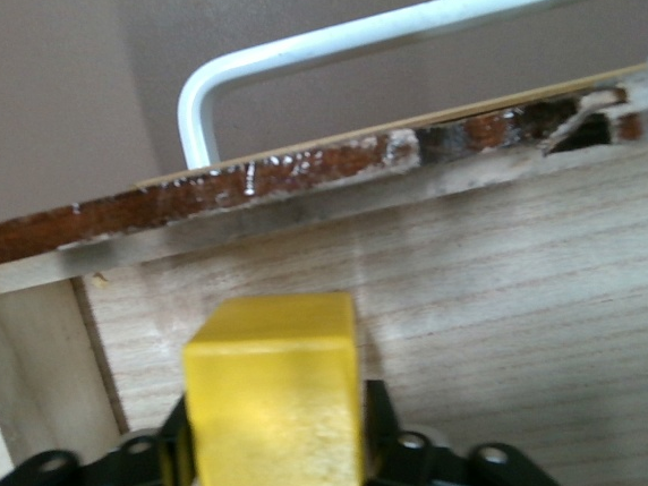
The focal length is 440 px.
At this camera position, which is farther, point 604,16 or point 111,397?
point 604,16

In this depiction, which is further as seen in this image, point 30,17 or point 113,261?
point 30,17

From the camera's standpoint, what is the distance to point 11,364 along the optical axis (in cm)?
13.5

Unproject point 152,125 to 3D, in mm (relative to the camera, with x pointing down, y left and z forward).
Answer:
(-71, 103, 261)

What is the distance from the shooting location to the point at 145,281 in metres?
0.169

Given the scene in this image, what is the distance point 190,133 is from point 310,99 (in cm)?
14.3

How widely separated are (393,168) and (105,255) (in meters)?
0.085

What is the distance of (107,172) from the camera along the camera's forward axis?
0.875 ft

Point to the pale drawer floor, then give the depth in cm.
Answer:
[517, 308], 16.7 cm

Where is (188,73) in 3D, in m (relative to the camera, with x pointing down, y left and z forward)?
(-0.099, 0.079, 0.253)

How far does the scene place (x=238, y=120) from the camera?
259 mm

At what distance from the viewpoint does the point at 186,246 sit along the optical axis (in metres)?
0.123

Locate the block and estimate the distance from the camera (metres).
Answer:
[275,392], 0.123 metres

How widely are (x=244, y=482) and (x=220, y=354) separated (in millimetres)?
39

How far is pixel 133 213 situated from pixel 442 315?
11.9cm

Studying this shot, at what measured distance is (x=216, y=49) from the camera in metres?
0.250

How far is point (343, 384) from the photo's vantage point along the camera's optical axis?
0.121m

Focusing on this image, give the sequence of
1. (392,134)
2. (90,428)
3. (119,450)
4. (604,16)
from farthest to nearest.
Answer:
1. (604,16)
2. (90,428)
3. (119,450)
4. (392,134)

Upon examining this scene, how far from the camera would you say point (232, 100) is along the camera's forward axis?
0.255 metres
